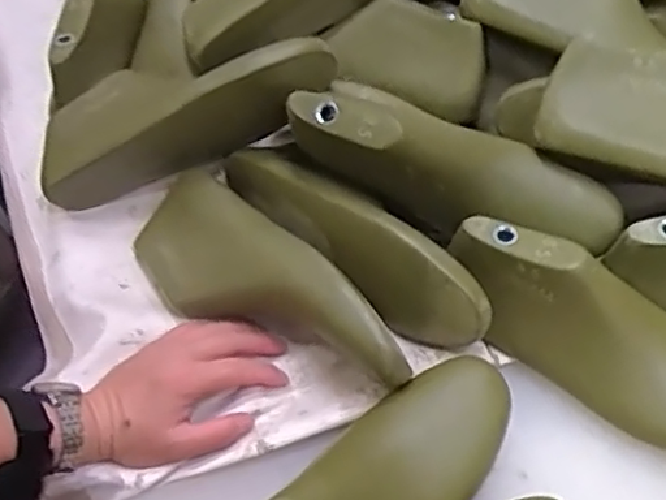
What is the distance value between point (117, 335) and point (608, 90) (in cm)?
39.4

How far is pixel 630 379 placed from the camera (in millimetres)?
514

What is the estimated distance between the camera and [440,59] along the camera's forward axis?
64.4 cm

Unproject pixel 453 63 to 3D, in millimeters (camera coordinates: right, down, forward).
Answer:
(97, -151, 641)

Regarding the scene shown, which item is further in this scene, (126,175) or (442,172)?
(126,175)

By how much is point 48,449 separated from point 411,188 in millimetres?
291

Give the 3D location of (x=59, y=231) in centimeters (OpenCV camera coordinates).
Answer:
(-22.4, -1.5, 66.5)

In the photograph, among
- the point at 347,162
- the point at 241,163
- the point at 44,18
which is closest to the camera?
the point at 347,162

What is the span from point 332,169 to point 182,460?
228 mm

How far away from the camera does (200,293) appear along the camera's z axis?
58.0 centimetres

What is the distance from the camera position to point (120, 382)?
54.6cm

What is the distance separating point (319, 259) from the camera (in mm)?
535

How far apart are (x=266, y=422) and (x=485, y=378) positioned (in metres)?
0.15

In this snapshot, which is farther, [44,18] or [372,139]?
[44,18]

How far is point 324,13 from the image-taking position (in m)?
0.68

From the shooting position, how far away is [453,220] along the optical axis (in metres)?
0.57

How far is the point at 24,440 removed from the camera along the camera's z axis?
18.62 inches

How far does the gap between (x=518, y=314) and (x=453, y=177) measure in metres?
0.10

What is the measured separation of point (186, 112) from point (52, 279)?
174mm

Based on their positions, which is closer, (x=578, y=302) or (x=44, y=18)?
(x=578, y=302)

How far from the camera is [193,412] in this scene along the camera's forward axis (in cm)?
55.2

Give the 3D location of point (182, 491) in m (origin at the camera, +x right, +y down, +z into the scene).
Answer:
(-0.098, 0.158, 0.528)

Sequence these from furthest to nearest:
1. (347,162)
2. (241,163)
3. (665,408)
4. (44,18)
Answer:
(44,18) → (241,163) → (347,162) → (665,408)
